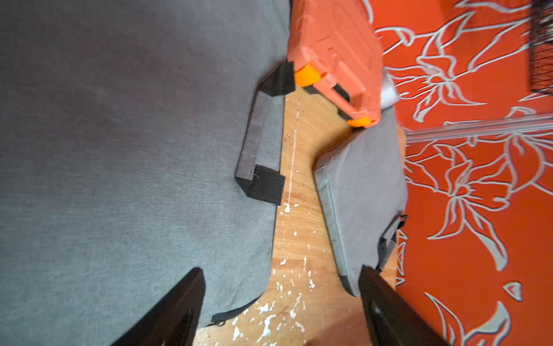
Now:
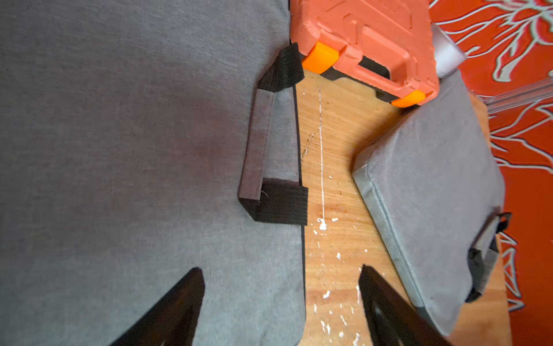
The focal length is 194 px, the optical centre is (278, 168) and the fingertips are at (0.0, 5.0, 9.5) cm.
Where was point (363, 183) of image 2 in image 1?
[320, 180]
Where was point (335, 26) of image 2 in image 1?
[321, 55]
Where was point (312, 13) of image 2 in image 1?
[307, 41]
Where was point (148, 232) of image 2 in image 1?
[166, 194]
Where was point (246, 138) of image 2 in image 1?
[245, 129]
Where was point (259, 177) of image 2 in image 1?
[253, 163]
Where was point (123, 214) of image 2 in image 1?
[147, 176]
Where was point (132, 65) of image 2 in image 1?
[164, 47]
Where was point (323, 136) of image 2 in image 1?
[296, 138]
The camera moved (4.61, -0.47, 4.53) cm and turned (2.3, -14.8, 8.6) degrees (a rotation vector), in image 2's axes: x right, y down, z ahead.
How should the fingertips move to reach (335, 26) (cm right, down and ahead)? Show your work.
Same point in image 1: (321, 55)
Lens distortion: small, but non-square pixels can throw off triangulation
Depth ≈ 22.0 cm
Right of the camera ≈ 6.5 cm
Down from the camera ≈ -15.1 cm
From the fingertips = (right, down, depth) - fingertips = (6.5, -15.1, 22.0) - (0.0, 5.0, 9.5) = (6.5, -20.1, 12.5) cm
Would the fingertips close on that exact spot? no
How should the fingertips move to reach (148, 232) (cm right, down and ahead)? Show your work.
Same point in image 1: (166, 194)
Lens distortion: small
Without the rotation = (166, 194) rotated by (-2.3, 14.8, -8.6) degrees = (230, 210)
Shift in x = 230 - 148 = 82 px
Pixels from centre = 230 - 278 = -48 px
Depth = (focal length × move right - pixels from centre × move ahead) / shift = (194 × 4.61 - (-48) × 4.53) / 82 = (894.34 - (-217.44)) / 82 = 1111.78 / 82 = 13.6 cm
Right of the camera ≈ -9.1 cm
Down from the camera ≈ 4.2 cm
From the fingertips = (right, down, depth) - fingertips = (-9.1, 4.2, 13.6) - (0.0, 5.0, 9.5) = (-9.1, -0.8, 4.1) cm
Would the fingertips close on that exact spot? no
